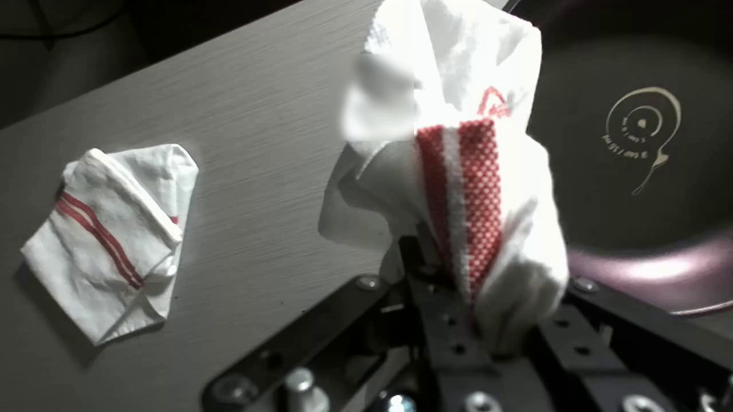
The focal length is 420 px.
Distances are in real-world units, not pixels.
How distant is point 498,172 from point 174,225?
1.342 feet

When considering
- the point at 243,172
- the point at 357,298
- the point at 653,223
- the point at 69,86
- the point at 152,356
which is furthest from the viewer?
the point at 69,86

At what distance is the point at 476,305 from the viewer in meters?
0.11

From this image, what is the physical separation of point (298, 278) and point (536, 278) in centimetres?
38.4

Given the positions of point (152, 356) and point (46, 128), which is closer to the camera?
point (46, 128)

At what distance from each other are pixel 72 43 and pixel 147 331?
3.080 feet

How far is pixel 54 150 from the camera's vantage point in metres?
0.47

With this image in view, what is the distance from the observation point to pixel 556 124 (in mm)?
375

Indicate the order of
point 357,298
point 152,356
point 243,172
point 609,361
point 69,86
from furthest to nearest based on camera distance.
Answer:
point 69,86 > point 152,356 > point 243,172 > point 357,298 > point 609,361

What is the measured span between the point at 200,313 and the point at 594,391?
1.624 feet

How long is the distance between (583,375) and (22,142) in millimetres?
600

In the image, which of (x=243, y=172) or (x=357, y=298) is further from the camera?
(x=243, y=172)

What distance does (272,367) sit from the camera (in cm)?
8.7

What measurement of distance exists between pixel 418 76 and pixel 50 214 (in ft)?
1.73

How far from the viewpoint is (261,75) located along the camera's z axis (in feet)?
1.35

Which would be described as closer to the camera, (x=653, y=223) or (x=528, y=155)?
(x=528, y=155)

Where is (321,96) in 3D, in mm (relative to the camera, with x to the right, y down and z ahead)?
(-44, -107, 408)

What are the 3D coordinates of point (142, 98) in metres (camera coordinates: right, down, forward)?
(-0.233, -0.113, 0.437)

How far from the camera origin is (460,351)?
0.287ft

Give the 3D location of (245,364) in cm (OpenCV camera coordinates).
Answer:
(-2.5, 3.3, 8.8)

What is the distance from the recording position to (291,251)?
45.7 cm

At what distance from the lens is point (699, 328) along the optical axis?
0.341ft

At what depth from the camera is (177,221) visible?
45.3cm
